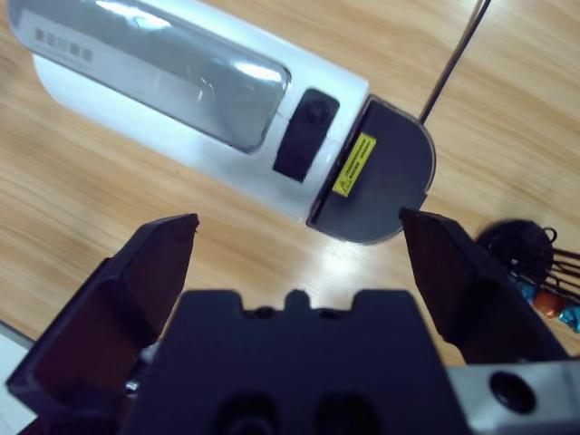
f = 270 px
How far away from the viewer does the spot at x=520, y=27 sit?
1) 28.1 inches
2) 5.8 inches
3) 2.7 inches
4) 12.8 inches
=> 4)
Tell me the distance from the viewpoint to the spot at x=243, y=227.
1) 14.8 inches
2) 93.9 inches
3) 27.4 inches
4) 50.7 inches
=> 1)
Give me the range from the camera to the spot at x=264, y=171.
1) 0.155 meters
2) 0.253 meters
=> 1)
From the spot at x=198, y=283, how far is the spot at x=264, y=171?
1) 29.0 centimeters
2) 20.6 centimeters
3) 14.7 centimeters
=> 1)
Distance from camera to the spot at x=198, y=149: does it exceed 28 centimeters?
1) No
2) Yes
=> 1)
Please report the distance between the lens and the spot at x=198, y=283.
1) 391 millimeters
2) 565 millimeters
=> 1)
